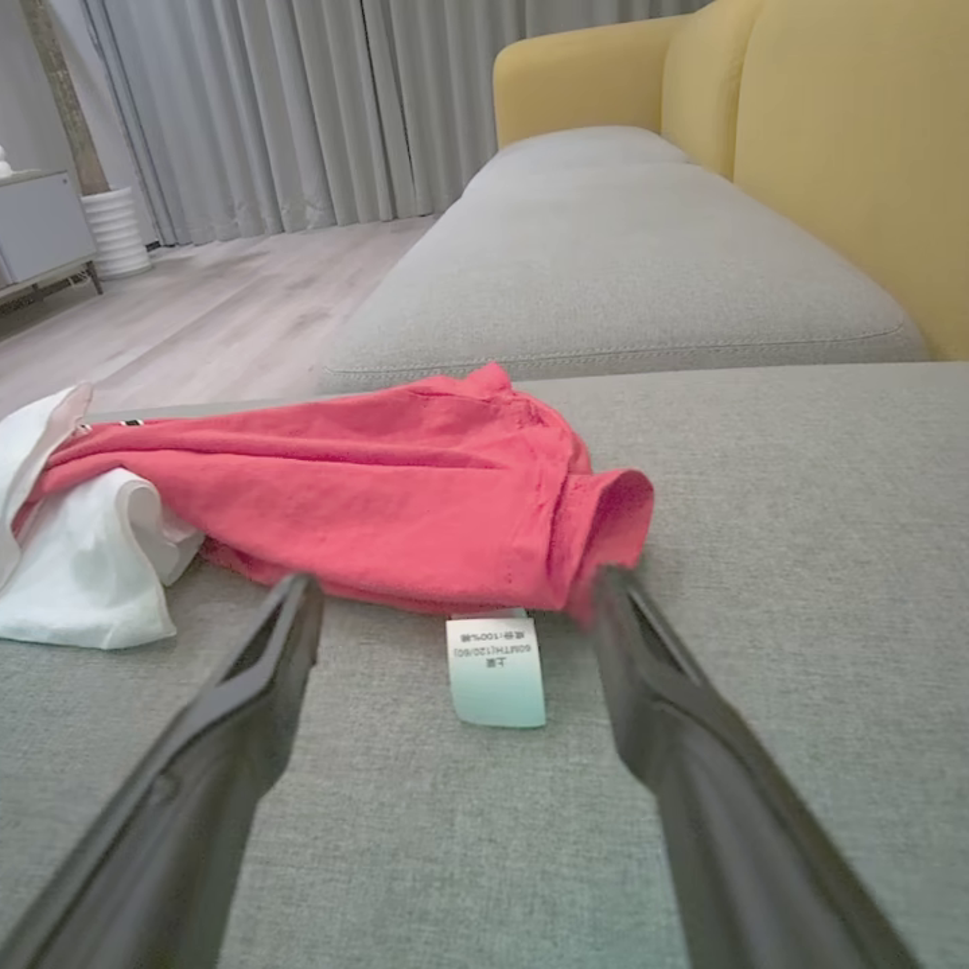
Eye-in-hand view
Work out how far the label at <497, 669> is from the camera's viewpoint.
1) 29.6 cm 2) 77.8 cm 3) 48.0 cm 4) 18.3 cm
4) 18.3 cm
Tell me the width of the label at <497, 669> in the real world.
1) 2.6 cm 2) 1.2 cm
1) 2.6 cm
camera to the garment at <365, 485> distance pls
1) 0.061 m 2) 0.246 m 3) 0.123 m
2) 0.246 m
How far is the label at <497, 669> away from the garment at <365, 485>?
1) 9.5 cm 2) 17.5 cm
1) 9.5 cm
